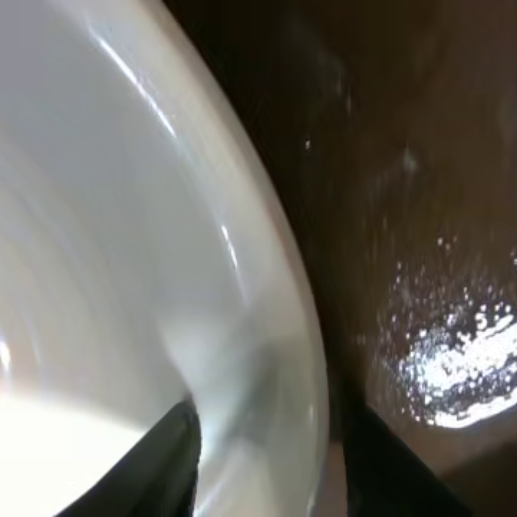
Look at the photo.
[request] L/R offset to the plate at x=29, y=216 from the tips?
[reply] That's 4.3 centimeters to the left.
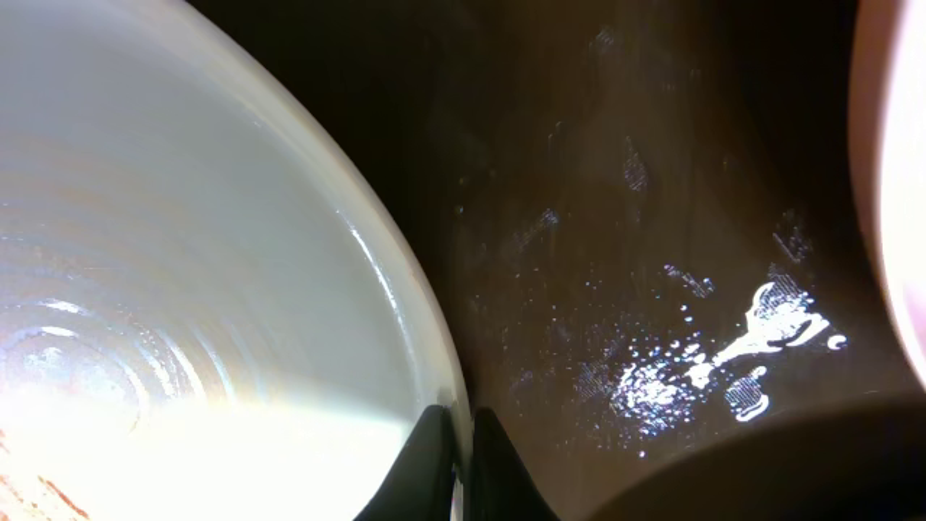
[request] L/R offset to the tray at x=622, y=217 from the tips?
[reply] That's 2.9 centimeters to the right.
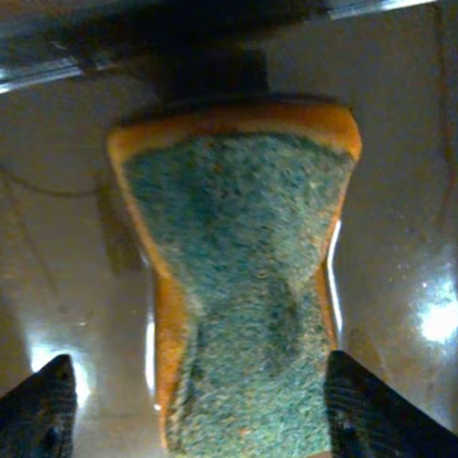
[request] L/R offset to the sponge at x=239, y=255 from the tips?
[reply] That's 1.0 centimeters to the right.
